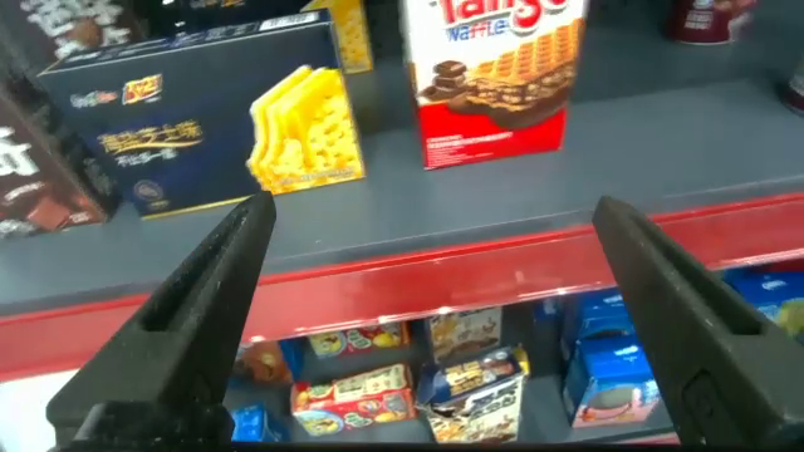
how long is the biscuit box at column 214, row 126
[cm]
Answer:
16.0
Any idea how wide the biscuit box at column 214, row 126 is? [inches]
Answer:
4.2
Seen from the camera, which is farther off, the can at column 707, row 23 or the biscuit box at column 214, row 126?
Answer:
can
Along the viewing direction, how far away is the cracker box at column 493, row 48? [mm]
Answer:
233
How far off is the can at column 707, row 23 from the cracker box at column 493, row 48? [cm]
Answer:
27.5
